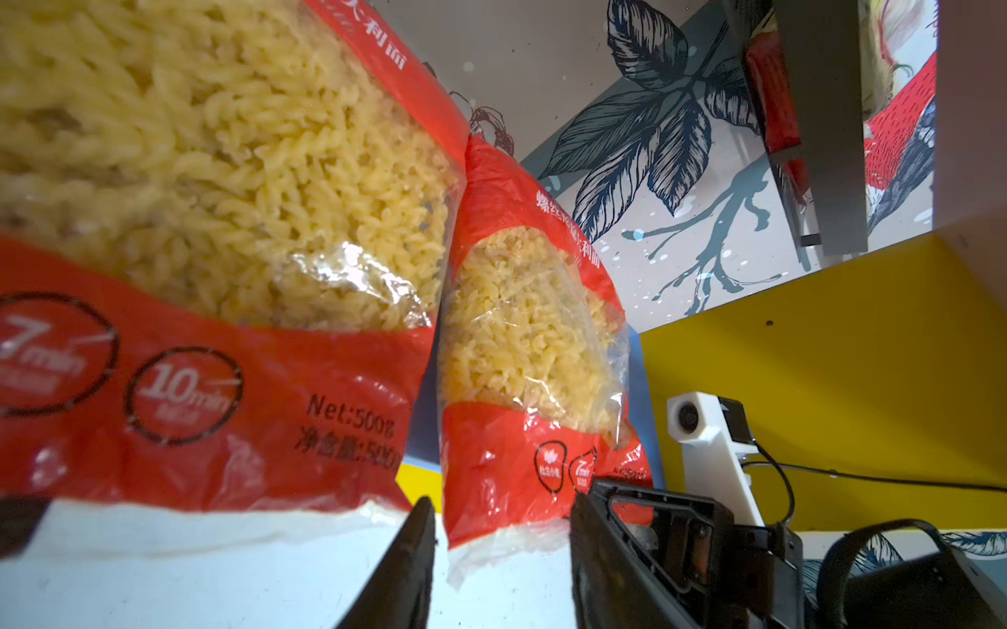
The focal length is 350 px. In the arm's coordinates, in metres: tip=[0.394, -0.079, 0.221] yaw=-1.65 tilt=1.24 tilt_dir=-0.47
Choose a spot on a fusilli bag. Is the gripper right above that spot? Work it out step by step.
Fusilli bag: pixel (533, 352)
Where the gripper would land: (238, 544)
Gap right in the picture: about 0.041 m
Gap up in the picture: about 0.065 m
Picture right, in the arm's axes = (cos(yaw), sin(yaw)) = (cos(-1.65), sin(-1.65)) = (-0.079, -0.997)
Picture up, in the arm's axes = (-sin(yaw), cos(yaw)) = (0.997, -0.079)
Move = gap right * picture right + gap up * picture up = 0.041 * (-0.079, -0.997) + 0.065 * (0.997, -0.079) = (0.062, -0.046) m
Target = tip + move = (0.394, -0.079) + (0.062, -0.046) = (0.456, -0.125) m
Distance to move = sqrt(0.062^2 + (-0.046)^2) = 0.077 m
Lined up (within 0.02 m)? 0.077 >= 0.02, so no
